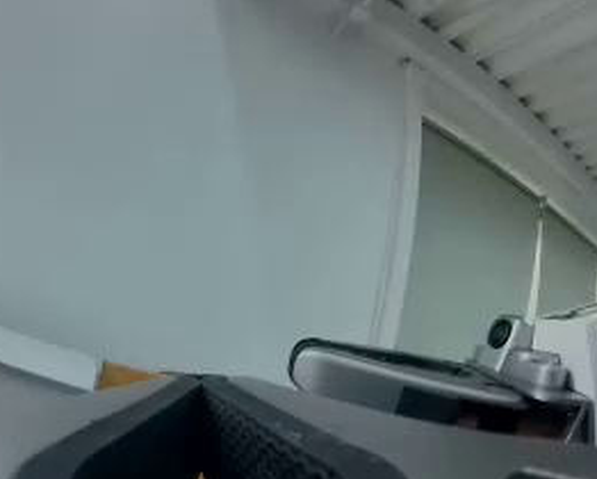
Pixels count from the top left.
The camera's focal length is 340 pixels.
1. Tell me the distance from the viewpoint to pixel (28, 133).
86.5 cm.
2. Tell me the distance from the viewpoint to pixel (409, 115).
175.5 cm.
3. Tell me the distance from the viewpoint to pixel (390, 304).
156.4 cm.
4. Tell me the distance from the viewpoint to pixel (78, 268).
93.6 cm.
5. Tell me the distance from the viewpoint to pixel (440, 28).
180.6 cm.
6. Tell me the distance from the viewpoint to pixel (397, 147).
169.7 cm.
